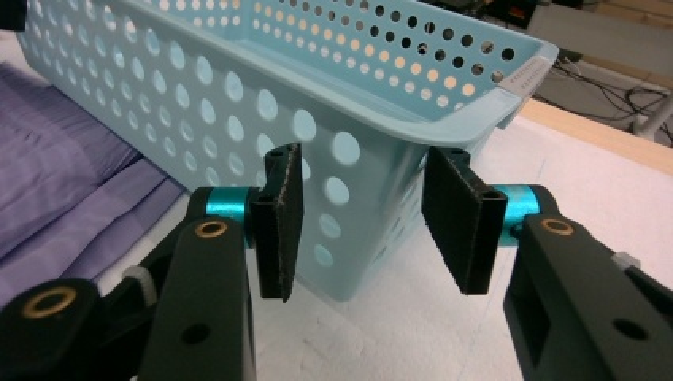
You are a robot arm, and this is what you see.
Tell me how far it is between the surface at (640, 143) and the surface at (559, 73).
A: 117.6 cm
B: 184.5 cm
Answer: B
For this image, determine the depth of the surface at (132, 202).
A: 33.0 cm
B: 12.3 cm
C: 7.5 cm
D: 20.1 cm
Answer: D
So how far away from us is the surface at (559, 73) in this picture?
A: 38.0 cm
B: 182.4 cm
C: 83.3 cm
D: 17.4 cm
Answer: B
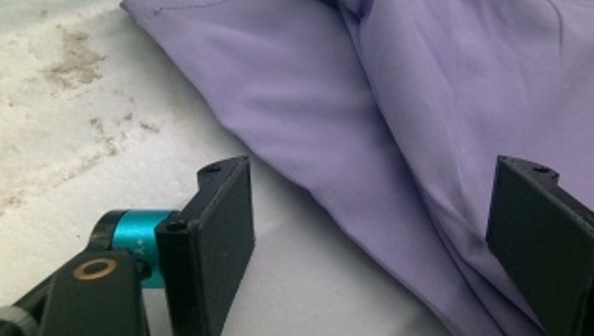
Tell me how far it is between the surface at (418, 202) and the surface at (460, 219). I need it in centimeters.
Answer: 1.2 cm
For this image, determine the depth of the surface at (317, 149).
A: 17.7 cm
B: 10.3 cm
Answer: B
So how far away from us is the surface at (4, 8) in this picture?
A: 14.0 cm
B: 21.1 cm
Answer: A
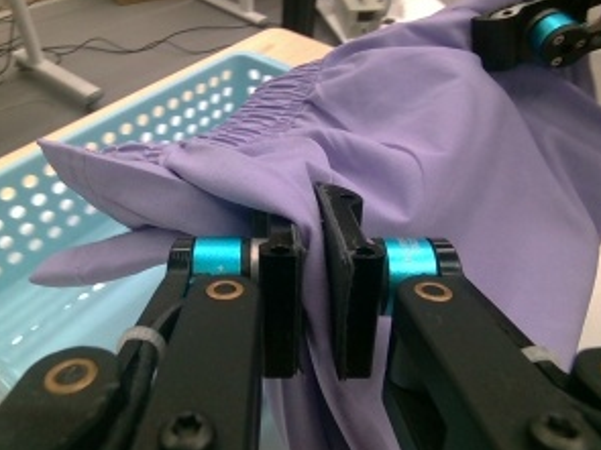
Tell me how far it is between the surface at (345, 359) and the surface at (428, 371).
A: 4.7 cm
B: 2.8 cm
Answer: B
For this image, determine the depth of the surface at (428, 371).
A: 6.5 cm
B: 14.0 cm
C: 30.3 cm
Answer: A
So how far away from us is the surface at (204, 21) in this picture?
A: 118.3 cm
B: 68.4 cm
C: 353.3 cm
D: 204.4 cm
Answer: D
